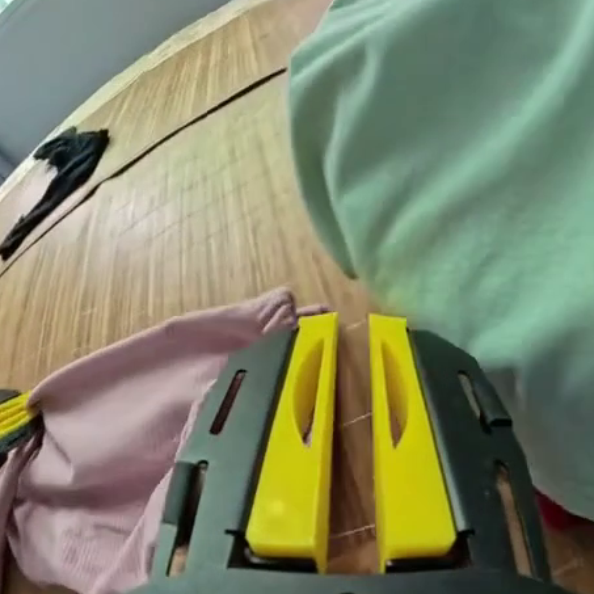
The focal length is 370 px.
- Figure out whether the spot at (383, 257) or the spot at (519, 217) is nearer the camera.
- The spot at (519, 217)
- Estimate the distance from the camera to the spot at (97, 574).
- Approximately 23.6 cm
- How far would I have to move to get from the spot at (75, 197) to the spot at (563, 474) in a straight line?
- Approximately 87.2 cm
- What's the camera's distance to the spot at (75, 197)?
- Approximately 69.5 cm
